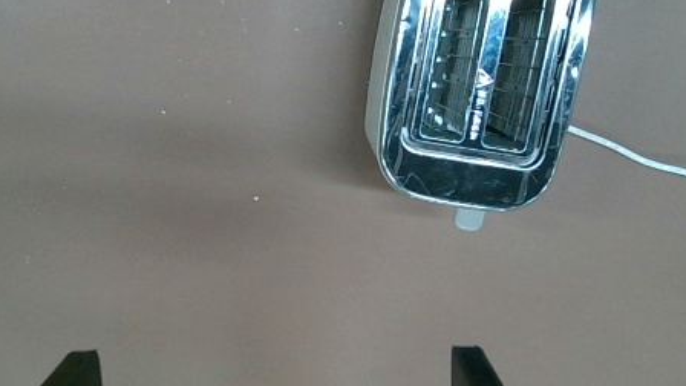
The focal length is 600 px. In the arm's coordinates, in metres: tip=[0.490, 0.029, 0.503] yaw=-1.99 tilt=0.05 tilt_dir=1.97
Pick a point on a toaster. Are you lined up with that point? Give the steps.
Toaster: at (487, 72)
Where the gripper would land: (318, 126)
Offset right in the image: about 0.140 m
Offset up in the image: about 0.066 m
Image right, in the arm's axes = (cos(yaw), sin(yaw)) = (cos(-1.99), sin(-1.99)) = (-0.407, -0.913)
Image up, in the arm's axes = (-sin(yaw), cos(yaw)) = (0.913, -0.407)
Move = offset right * image right + offset up * image up = 0.140 * (-0.407, -0.913) + 0.066 * (0.913, -0.407) = (0.003, -0.155) m
New position = tip + move = (0.490, 0.029) + (0.003, -0.155) = (0.493, -0.126) m
Length of the move = sqrt(0.003^2 + (-0.155)^2) = 0.155 m
Lined up (within 0.02 m)? 0.155 >= 0.02, so no
